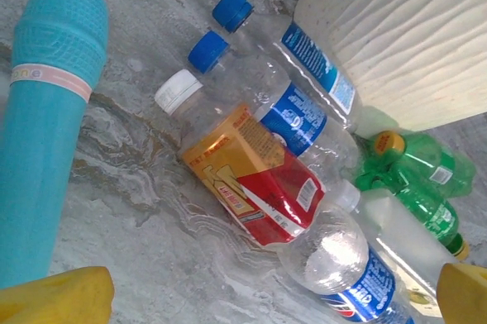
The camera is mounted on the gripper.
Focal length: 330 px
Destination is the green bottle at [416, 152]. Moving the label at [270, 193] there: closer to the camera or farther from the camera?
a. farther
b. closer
a.
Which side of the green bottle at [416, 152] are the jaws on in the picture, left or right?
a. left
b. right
a.
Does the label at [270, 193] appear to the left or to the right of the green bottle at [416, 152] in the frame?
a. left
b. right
a.
